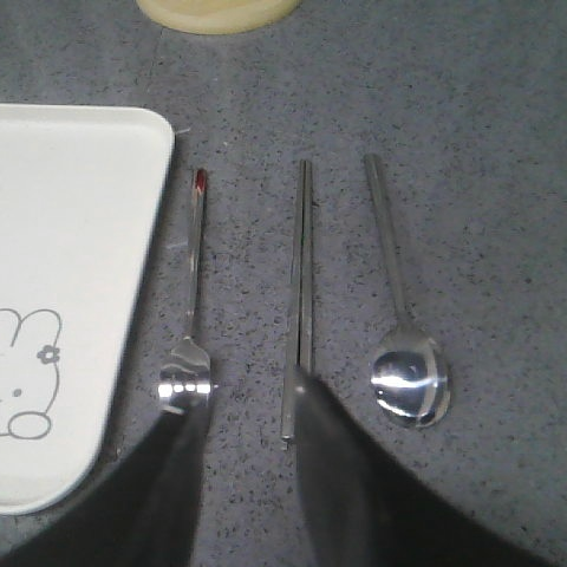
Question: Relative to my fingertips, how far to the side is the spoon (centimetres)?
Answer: 7.7 cm to the right.

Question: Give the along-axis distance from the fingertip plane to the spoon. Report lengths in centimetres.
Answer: 15.1 cm.

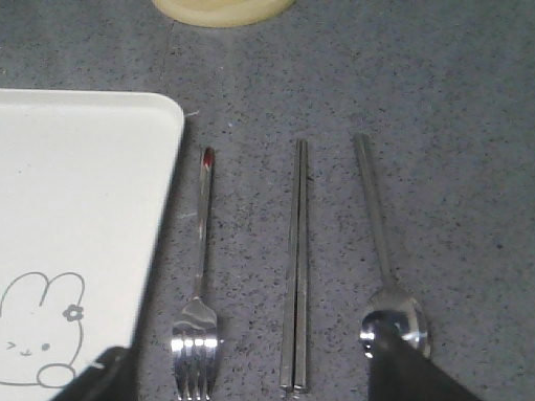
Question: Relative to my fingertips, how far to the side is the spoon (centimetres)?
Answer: 7.8 cm to the right.

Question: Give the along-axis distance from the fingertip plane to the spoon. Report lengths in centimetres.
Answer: 16.2 cm.

